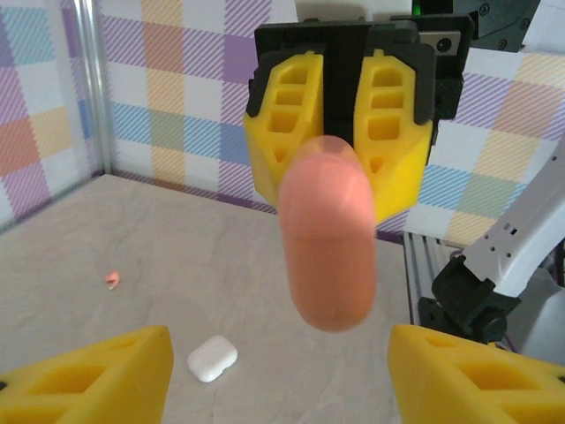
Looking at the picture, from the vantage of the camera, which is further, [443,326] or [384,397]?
[443,326]

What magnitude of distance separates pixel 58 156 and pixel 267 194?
2.537 feet

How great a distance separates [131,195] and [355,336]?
551 mm

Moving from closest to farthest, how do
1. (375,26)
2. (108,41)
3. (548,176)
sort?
1. (375,26)
2. (548,176)
3. (108,41)

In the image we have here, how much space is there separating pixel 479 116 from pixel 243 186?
50.5cm

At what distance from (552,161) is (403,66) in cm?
34.7

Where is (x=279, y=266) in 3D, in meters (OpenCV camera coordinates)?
(0.003, 0.095, 0.619)

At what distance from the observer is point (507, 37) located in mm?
216

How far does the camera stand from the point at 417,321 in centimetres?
54.7

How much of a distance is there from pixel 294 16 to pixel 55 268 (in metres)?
0.59

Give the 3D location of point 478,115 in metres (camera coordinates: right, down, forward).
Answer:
(0.369, -0.179, 0.630)

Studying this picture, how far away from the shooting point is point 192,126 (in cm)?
78.1

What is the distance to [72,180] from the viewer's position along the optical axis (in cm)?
78.6

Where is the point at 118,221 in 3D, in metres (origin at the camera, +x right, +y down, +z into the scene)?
(-0.311, 0.016, 0.677)

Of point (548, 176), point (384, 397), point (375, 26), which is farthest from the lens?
point (384, 397)

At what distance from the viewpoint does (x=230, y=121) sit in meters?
0.75

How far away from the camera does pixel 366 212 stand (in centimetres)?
7.5

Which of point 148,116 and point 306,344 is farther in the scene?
point 148,116

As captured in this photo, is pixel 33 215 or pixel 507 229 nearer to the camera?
pixel 507 229

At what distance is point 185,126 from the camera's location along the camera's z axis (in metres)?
0.79

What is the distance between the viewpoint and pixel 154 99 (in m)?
0.77

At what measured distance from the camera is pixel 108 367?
0.07 meters

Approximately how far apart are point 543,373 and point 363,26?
5.24 inches
